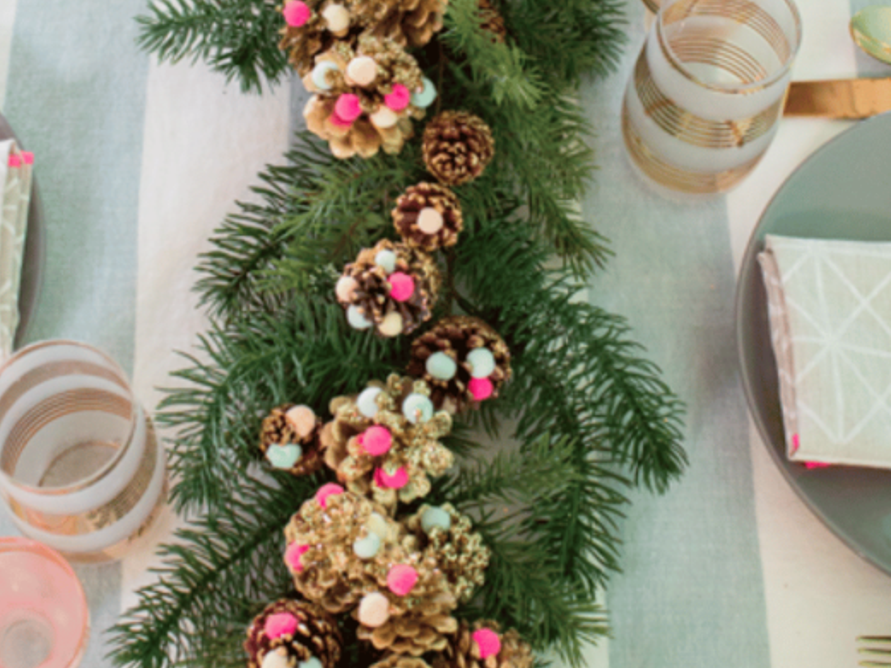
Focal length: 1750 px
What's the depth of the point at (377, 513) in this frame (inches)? approximately 29.6 in
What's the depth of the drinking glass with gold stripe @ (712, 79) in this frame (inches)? approximately 35.5 in
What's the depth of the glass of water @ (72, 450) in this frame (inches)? approximately 33.1 in
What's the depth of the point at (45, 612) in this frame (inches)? approximately 32.9 in
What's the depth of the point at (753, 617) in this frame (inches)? approximately 33.2 in
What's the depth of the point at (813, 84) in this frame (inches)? approximately 37.0 in
